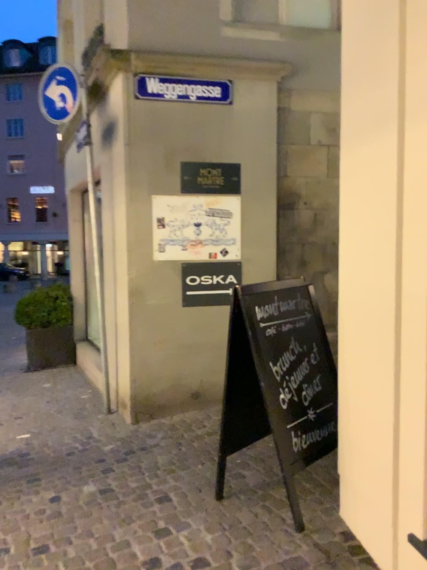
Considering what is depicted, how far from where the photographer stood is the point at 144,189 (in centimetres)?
406

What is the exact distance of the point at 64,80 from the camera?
4395 mm

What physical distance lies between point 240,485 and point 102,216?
8.86 ft

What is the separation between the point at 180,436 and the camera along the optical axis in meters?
3.66

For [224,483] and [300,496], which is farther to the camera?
[224,483]

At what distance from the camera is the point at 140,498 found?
2.71 metres

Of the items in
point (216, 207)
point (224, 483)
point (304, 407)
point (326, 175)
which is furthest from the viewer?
point (326, 175)

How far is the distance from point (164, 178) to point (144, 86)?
78 cm

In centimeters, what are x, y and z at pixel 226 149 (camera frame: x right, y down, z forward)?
(13, -116, 420)

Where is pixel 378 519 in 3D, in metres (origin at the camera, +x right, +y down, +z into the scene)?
(0.72, 1.04, 2.03)

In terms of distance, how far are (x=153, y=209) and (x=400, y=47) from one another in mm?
2623

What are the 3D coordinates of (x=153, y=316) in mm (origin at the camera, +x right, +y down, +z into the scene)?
(-523, 331, 4141)

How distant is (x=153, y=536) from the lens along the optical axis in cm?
233

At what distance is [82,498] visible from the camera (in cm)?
276

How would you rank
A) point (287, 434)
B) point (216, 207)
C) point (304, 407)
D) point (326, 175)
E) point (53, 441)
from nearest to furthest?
point (287, 434), point (304, 407), point (53, 441), point (216, 207), point (326, 175)

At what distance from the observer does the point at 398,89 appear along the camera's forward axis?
178 cm

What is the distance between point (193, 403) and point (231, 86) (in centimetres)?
287

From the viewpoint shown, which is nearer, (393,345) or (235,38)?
(393,345)

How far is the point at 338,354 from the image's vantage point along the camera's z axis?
2373mm

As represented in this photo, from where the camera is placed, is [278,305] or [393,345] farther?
[278,305]

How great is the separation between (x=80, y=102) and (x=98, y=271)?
5.39 ft

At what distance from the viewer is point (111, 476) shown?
3025mm

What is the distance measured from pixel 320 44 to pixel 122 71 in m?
1.87
